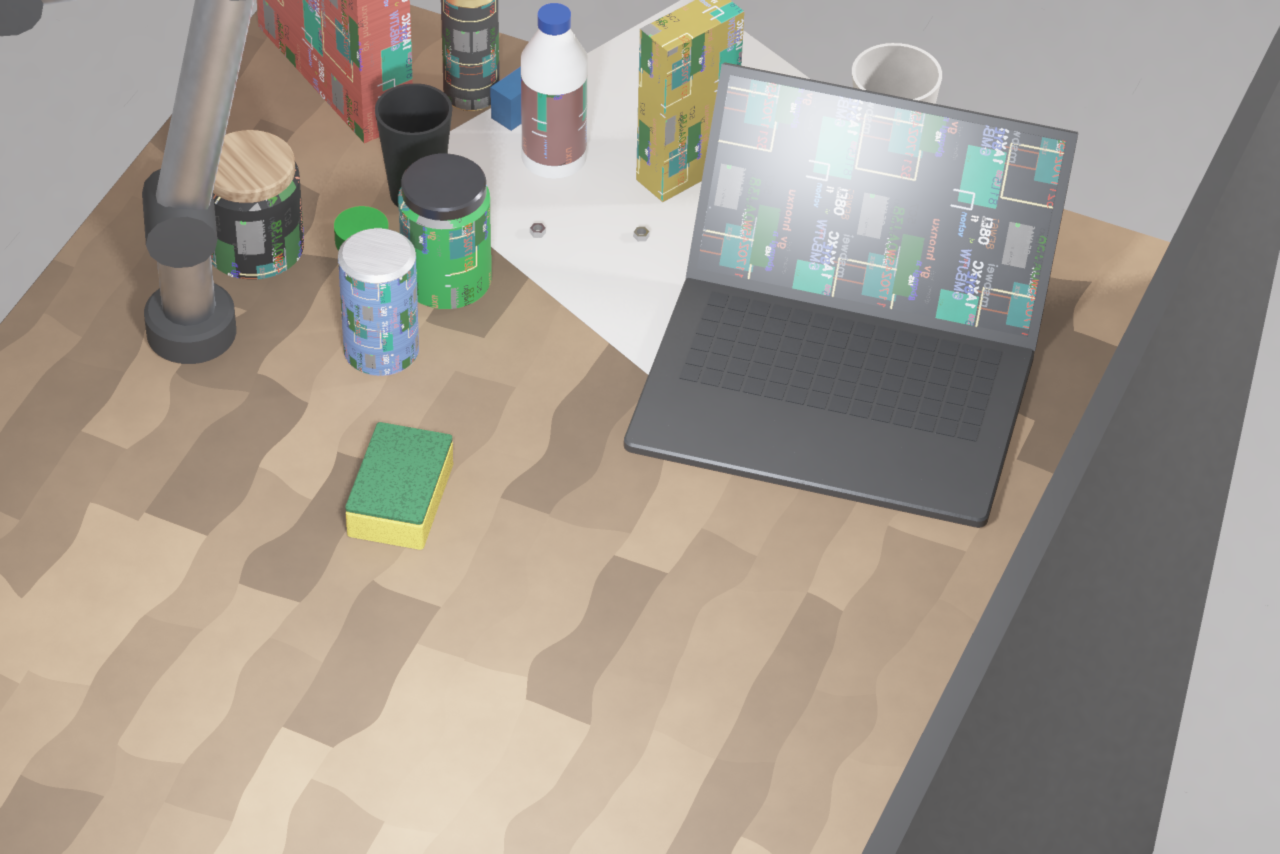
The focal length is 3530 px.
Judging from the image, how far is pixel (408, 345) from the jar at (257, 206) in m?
0.18 m

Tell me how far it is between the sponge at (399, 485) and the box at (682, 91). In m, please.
0.47 m

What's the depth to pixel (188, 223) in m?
2.97 m

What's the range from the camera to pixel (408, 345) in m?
3.06 m

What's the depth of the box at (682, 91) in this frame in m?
3.15 m

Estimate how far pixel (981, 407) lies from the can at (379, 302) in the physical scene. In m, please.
0.53 m

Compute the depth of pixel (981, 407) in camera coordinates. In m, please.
3.05 m

